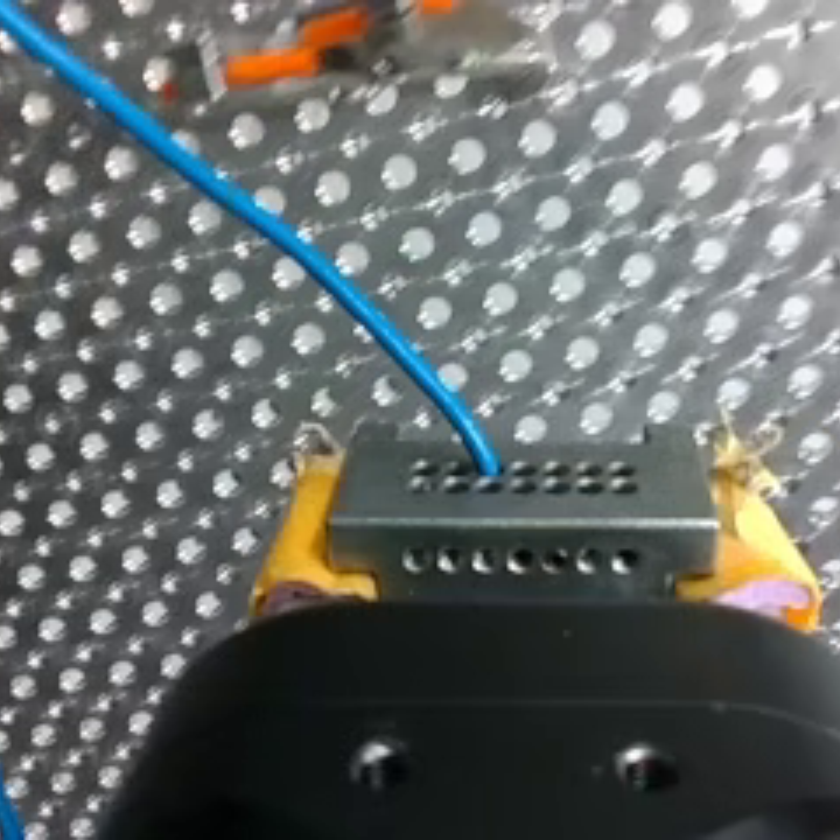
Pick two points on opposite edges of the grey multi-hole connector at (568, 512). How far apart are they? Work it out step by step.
Real size ≈ 4.3 cm
Edge pixels: (334, 510), (715, 514)
Size in the image = √((715 - 334)² + (514 - 510)²) = 381 px
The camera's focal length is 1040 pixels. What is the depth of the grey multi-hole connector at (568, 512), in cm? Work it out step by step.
Distance = focal length · real size / size in the image = 1040 · 4.3 / 381 = 11.7 cm
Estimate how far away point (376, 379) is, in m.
0.32
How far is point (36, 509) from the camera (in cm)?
35.0
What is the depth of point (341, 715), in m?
0.08
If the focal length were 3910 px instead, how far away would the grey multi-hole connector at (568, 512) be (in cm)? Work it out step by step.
Distance = focal length · real size / size in the image = 3910 · 4.3 / 381 = 44.1 cm
